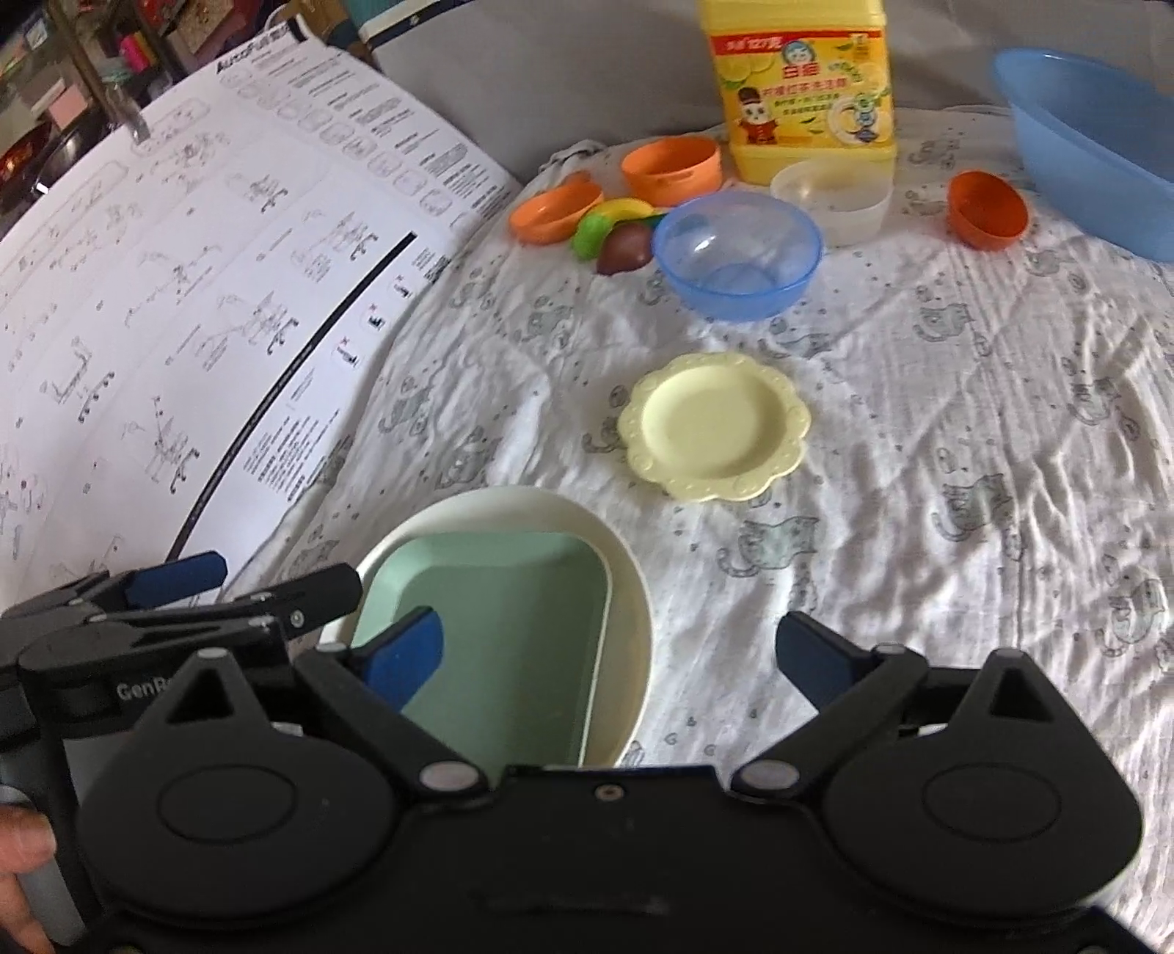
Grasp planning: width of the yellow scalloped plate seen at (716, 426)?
10.2 centimeters
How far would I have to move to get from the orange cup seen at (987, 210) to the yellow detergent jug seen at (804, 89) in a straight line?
17.3 centimeters
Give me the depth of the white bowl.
37.0 centimeters
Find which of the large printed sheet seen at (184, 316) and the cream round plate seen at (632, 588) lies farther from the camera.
the large printed sheet
